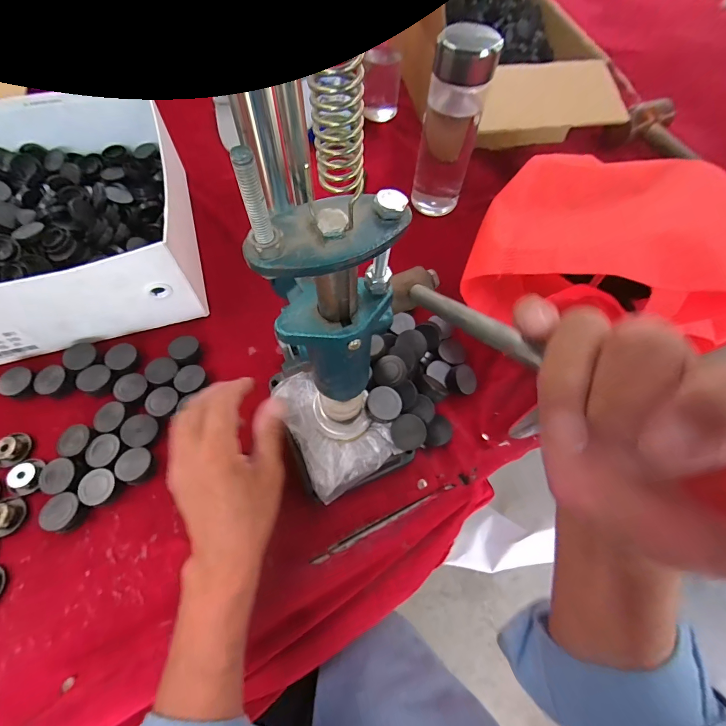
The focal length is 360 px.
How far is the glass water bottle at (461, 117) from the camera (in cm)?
45.0
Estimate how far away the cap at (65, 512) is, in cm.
33.4
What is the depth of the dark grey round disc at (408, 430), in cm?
33.5
